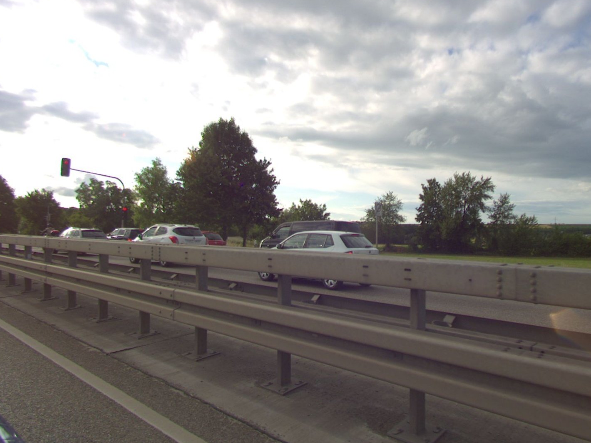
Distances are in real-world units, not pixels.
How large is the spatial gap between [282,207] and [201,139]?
10.5 metres

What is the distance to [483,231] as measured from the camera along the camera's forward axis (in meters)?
70.4

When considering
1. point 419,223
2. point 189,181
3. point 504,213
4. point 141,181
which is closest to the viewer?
point 189,181

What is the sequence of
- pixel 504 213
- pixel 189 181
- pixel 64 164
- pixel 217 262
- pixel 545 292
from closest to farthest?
pixel 545 292 < pixel 217 262 < pixel 64 164 < pixel 189 181 < pixel 504 213

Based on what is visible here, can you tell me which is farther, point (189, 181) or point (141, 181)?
point (141, 181)

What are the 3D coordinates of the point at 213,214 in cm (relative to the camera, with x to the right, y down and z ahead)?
(-702, -64, 3630)

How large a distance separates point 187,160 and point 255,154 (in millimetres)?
7536

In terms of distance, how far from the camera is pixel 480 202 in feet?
233

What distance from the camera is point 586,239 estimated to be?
63.7m

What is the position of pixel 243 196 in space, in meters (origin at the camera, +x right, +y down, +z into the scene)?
(-4.46, -2.14, 36.40)

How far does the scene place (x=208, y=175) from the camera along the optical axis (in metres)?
37.3

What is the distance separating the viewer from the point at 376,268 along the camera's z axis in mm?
10513

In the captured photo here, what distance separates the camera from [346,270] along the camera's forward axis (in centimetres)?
1002

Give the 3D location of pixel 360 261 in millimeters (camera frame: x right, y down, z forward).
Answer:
(1609, 964, 10187)

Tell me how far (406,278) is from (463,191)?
209 ft

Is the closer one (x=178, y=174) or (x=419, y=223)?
(x=178, y=174)

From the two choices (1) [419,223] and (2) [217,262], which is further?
(1) [419,223]

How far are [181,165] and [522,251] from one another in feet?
194

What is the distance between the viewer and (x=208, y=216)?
124 ft

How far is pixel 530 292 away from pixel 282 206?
29058mm

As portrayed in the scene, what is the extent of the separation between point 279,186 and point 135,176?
1432 centimetres

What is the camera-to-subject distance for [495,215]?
70764mm

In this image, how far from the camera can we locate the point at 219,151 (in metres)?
39.1
